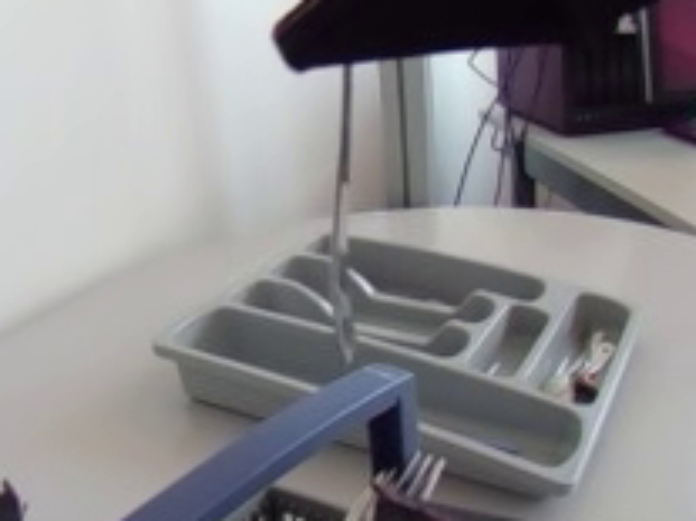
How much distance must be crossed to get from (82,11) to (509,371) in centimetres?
61.9

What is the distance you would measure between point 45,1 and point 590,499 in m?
0.74

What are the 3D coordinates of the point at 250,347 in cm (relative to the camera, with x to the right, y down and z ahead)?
(-8.6, 7.8, 67.3)

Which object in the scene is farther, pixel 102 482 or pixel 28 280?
pixel 28 280

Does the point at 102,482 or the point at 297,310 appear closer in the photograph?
the point at 102,482

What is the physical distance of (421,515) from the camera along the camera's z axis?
0.09m

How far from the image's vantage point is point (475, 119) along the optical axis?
62.21 inches

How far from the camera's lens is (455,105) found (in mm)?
1515

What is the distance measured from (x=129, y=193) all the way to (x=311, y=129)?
1.369 ft

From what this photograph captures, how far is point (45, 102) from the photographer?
0.80 m

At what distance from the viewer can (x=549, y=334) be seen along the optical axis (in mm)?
629

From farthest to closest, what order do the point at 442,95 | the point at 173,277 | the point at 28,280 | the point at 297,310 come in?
1. the point at 442,95
2. the point at 173,277
3. the point at 28,280
4. the point at 297,310

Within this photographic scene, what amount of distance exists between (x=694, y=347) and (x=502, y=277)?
0.20 m

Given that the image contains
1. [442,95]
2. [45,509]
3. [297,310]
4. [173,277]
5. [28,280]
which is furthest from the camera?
[442,95]

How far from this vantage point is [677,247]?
0.90m

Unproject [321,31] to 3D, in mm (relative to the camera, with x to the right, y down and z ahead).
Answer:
(-5, -56, 181)

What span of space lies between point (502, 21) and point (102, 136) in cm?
79.1

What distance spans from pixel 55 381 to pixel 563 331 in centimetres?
47.2

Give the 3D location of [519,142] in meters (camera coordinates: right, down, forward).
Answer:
(0.350, -0.236, 1.501)

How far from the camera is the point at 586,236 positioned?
3.090 feet

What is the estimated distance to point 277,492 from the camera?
1.112ft

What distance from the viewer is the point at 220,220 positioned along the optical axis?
3.601 feet

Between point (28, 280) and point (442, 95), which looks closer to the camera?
point (28, 280)
